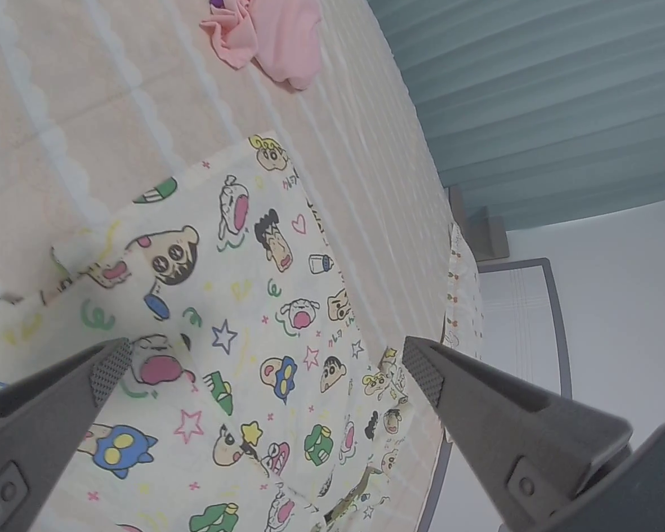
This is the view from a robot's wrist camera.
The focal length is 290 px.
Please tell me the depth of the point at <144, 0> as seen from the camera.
approximately 14.8 centimeters
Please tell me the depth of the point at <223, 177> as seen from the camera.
approximately 22.1 centimeters
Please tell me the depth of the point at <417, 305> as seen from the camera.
approximately 71.0 centimeters
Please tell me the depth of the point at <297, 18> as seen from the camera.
approximately 24.6 centimeters
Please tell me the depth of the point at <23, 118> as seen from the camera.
approximately 9.2 centimeters
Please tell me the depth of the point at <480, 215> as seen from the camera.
approximately 171.2 centimeters
